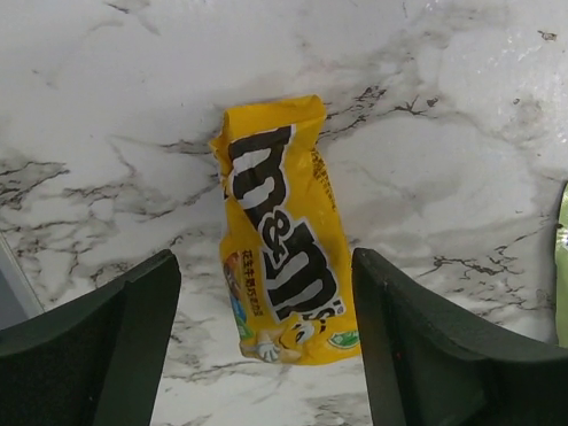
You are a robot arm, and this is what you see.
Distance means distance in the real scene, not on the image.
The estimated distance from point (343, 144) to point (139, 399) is 10.6 cm.
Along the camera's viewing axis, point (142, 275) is 11.5 cm out.
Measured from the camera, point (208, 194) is 17.7 cm away.
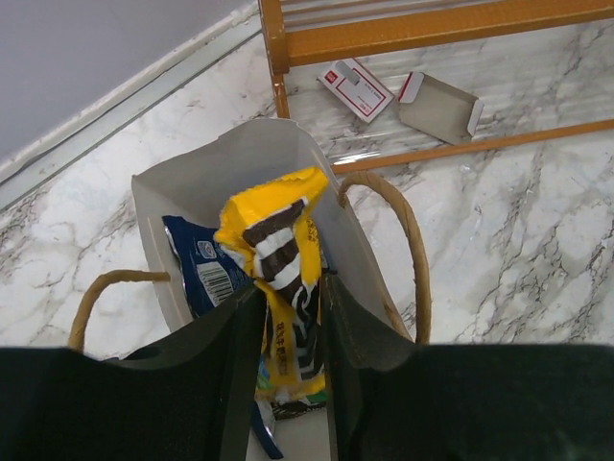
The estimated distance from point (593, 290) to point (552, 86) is 21.6 cm.
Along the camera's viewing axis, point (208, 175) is 21.6 cm out.
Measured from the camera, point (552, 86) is 39.6 cm away.
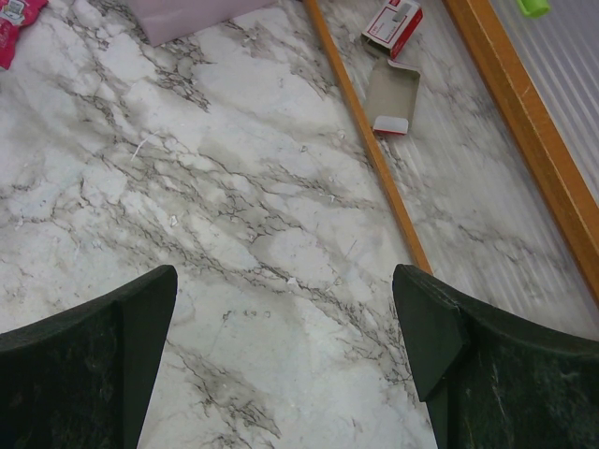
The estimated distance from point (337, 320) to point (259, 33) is 31.4 cm.
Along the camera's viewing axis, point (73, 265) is 31.8 cm out.
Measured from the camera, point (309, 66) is 39.8 cm away.
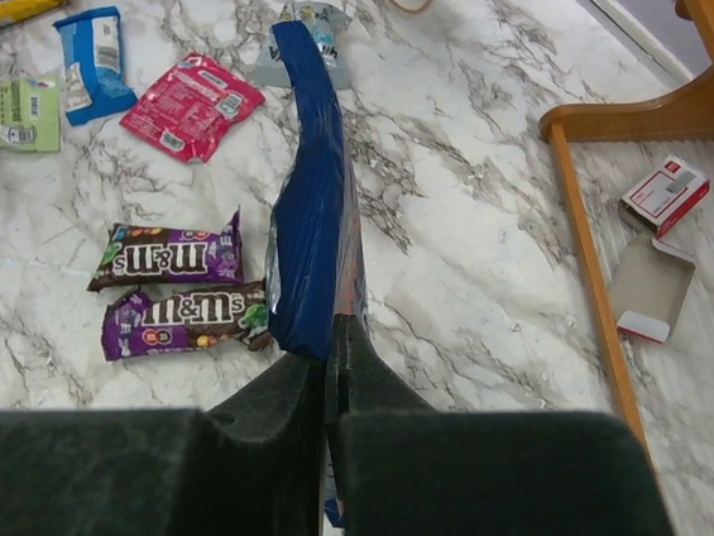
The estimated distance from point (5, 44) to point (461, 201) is 47.0 cm.
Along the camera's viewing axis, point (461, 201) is 42.8 cm out.
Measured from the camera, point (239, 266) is 36.6 cm away.
